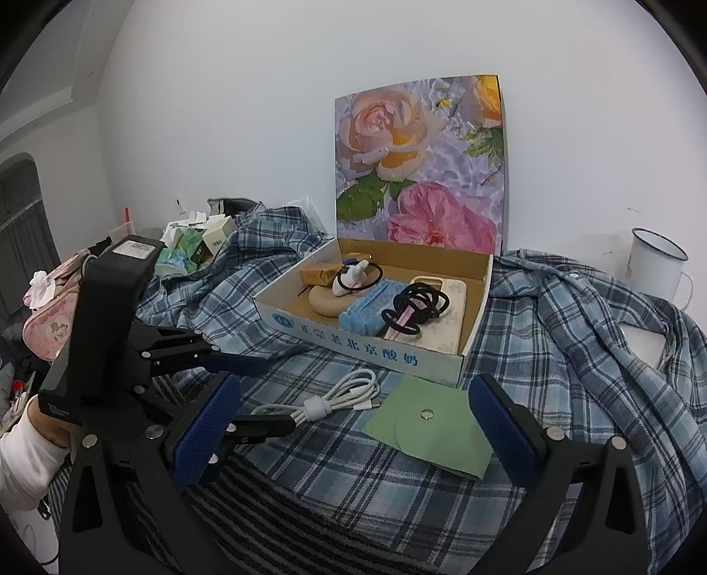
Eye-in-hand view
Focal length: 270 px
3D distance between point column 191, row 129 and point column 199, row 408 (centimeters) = 97.5
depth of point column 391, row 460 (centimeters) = 15.8
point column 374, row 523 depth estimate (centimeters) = 11.9
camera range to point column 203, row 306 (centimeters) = 37.0
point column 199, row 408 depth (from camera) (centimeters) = 7.6
